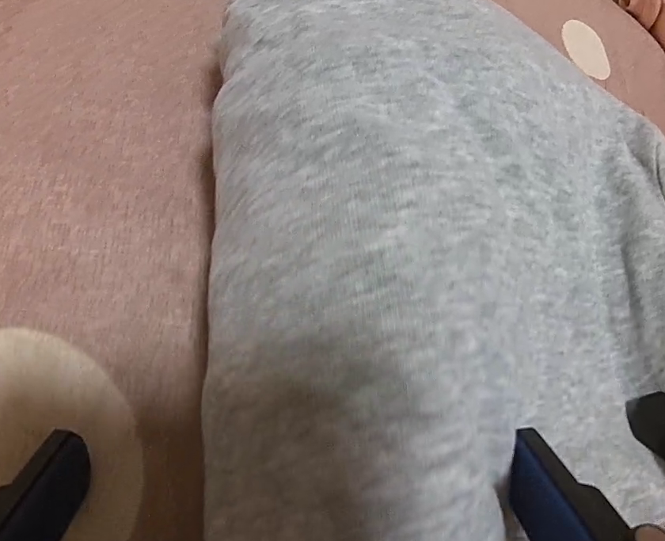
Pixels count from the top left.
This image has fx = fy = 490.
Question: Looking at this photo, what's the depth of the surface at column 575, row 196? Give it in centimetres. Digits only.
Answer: 14.7

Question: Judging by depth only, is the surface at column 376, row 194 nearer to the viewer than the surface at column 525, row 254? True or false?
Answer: True.

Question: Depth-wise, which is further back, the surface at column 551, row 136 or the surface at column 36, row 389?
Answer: surface at column 551, row 136

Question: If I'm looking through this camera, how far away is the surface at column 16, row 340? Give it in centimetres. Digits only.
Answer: 10.7

